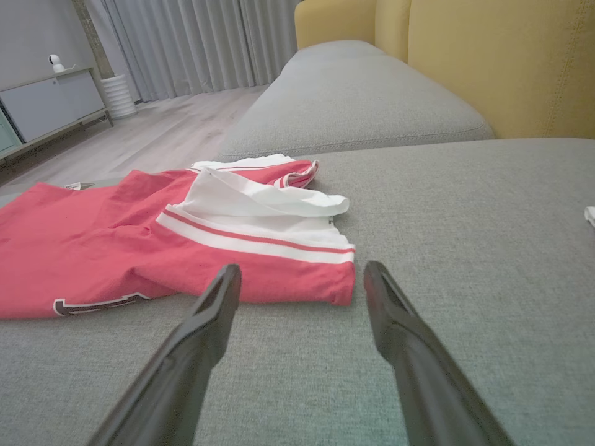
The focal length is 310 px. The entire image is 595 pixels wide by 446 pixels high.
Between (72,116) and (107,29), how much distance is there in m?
1.528

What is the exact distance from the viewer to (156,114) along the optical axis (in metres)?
2.976

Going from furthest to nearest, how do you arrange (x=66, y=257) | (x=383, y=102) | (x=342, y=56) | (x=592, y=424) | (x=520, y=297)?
(x=342, y=56)
(x=383, y=102)
(x=66, y=257)
(x=520, y=297)
(x=592, y=424)

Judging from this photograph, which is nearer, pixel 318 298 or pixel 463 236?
pixel 318 298

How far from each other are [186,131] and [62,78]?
106.8 cm

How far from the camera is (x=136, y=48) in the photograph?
3487mm

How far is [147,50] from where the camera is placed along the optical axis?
11.449ft

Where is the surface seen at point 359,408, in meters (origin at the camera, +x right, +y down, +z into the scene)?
(0.029, 0.088, 0.138)

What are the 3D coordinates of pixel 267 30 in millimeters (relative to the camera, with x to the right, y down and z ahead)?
(-309, -1976, 3284)

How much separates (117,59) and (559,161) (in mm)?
4183

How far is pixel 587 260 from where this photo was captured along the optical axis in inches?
7.50

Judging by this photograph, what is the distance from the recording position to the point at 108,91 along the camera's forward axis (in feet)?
9.495

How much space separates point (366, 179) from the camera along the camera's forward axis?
31.8 cm

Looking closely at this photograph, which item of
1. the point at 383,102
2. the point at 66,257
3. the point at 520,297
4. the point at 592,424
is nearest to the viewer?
the point at 592,424

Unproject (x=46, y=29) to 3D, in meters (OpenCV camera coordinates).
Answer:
(-2.077, -1.609, 2.560)

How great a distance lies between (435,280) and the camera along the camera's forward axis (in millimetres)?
192

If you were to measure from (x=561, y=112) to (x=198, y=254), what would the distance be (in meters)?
0.584

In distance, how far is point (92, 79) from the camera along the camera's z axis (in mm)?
2619

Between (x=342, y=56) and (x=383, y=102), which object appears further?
(x=342, y=56)

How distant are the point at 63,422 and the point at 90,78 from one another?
125.77 inches

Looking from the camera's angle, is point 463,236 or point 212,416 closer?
point 212,416

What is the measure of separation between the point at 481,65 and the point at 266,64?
3.196 m

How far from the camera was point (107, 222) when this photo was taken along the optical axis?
0.298 meters
